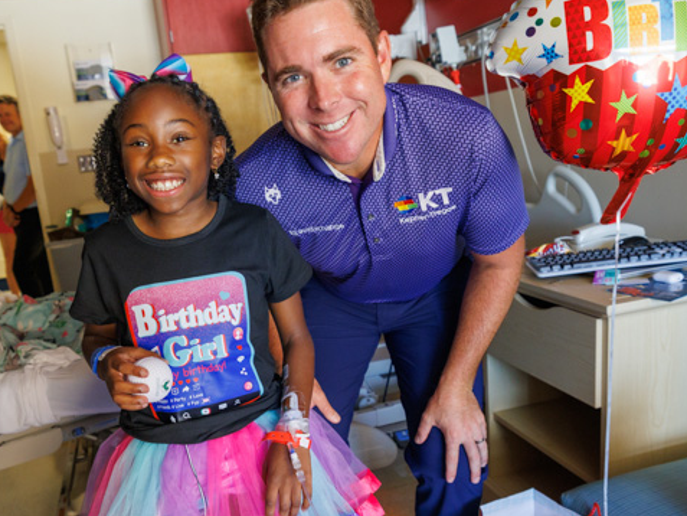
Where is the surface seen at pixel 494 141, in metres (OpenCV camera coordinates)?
(0.29, -0.23, 1.12)

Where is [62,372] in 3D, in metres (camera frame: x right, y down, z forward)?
(-0.80, 0.32, 1.62)

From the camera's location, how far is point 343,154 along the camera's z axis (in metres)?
1.04

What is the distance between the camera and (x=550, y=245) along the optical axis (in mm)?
1572

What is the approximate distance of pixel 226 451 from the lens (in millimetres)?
977

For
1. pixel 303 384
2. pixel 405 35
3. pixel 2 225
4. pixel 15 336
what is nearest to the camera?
pixel 303 384

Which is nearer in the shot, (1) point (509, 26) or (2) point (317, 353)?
(1) point (509, 26)

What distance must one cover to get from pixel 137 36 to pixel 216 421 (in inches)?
131

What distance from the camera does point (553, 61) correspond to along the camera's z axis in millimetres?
833

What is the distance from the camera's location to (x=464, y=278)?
4.30ft

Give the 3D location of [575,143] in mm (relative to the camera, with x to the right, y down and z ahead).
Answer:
(353, -176, 883)

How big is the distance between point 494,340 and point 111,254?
110cm

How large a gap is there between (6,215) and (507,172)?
3.74 metres

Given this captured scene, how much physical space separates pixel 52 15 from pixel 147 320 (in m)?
3.35

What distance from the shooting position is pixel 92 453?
6.92ft

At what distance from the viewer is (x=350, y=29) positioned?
982mm

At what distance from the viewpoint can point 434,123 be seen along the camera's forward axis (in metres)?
1.13

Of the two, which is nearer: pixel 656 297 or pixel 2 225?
pixel 656 297

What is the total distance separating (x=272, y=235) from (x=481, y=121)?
47cm

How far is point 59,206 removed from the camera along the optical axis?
3.67 m

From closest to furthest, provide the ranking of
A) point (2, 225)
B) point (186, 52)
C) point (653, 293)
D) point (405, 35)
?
1. point (653, 293)
2. point (405, 35)
3. point (186, 52)
4. point (2, 225)

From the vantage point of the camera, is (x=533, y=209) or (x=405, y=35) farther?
(x=405, y=35)

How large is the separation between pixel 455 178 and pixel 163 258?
569 millimetres
